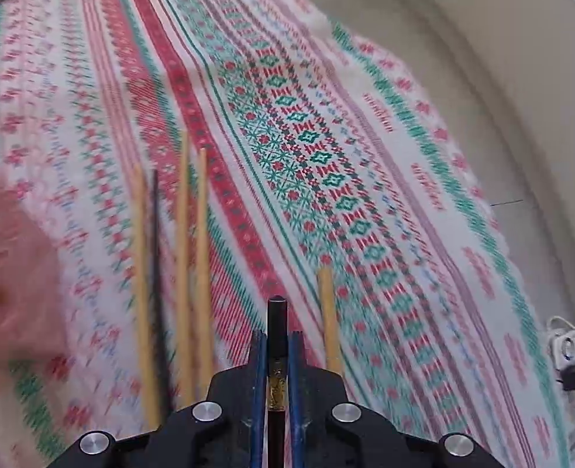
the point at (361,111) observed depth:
24.4 centimetres
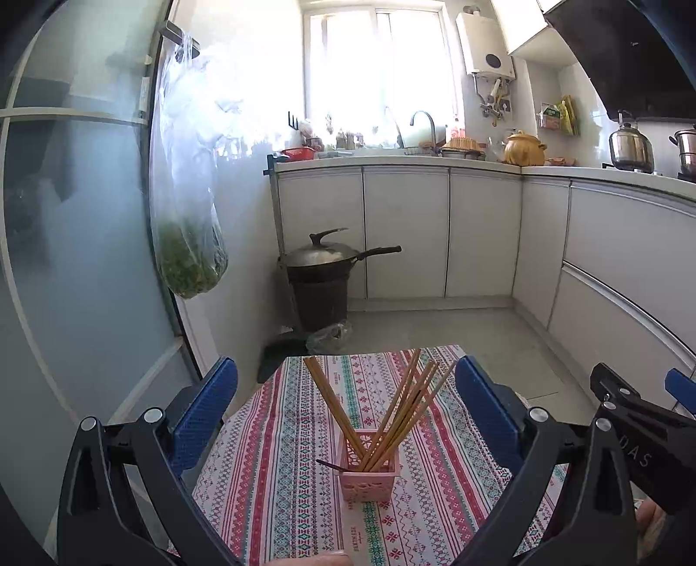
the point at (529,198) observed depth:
101.9 centimetres
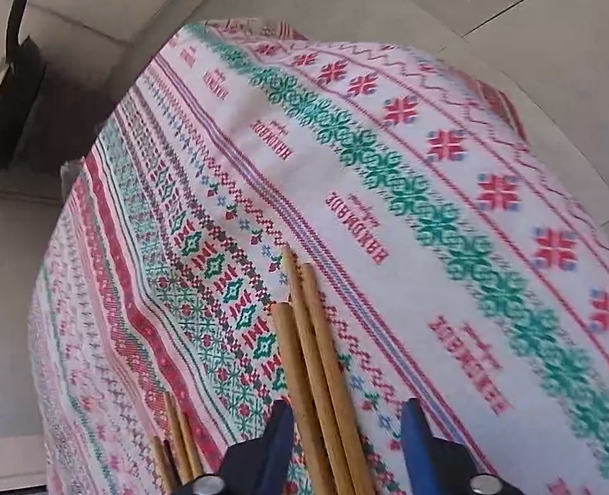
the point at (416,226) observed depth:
14.3 centimetres
